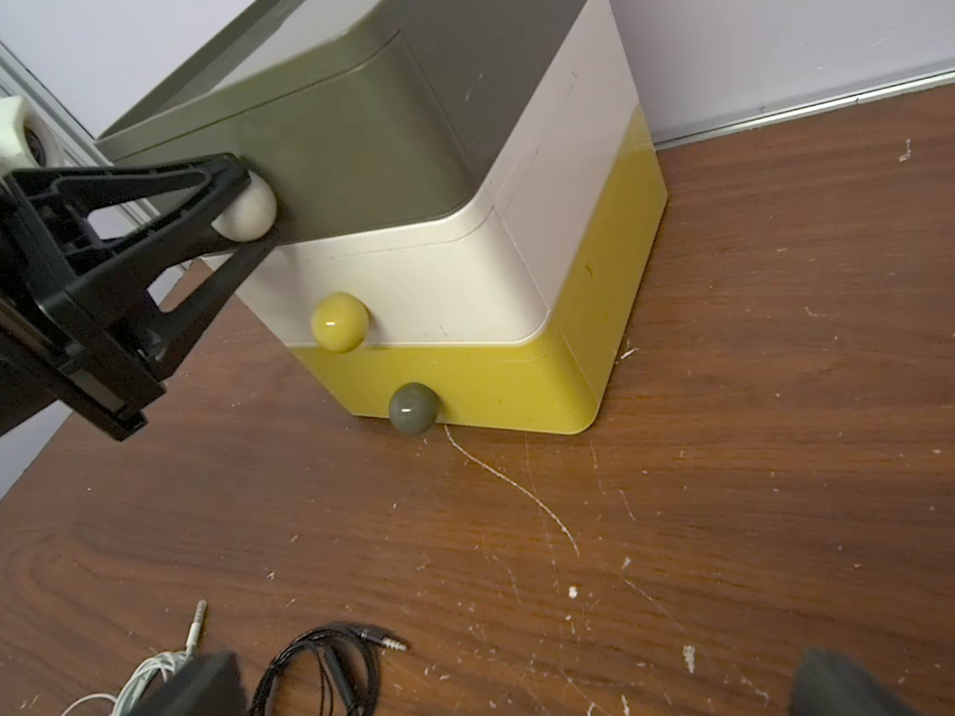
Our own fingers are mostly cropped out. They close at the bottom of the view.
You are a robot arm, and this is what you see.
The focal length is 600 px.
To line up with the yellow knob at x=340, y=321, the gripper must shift left.
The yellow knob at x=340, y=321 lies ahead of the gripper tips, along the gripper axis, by 209 millimeters.
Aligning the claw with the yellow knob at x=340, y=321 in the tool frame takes 78 millimeters to the left and 34 millimeters down.
